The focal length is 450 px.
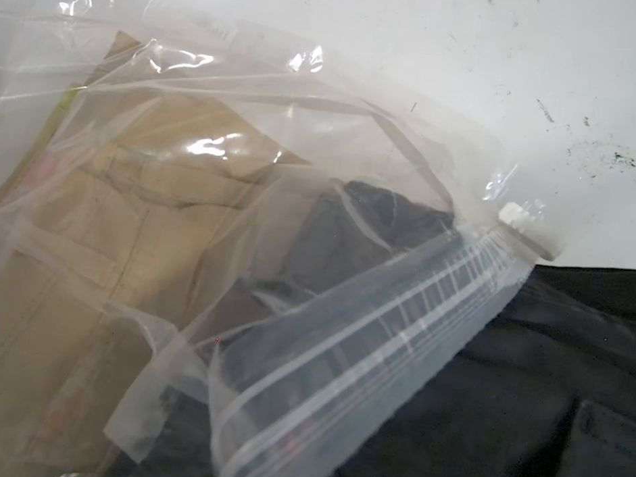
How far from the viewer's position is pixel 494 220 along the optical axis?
36.5 cm

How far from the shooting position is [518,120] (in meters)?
0.402

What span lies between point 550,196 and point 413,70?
0.136 metres

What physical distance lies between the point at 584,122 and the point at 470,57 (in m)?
0.101

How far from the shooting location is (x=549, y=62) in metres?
0.431

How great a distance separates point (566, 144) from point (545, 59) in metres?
0.077

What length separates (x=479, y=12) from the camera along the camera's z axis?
16.98 inches

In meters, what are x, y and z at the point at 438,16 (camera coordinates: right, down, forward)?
(0.097, -0.178, 0.419)

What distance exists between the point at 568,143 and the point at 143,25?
0.347 meters

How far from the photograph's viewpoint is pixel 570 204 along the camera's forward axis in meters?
0.388

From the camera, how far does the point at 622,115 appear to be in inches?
16.90

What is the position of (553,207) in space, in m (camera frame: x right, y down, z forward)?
(0.168, -0.022, 0.382)

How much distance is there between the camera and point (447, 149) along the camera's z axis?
376mm

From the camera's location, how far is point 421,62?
0.398 metres

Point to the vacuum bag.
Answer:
(348, 356)
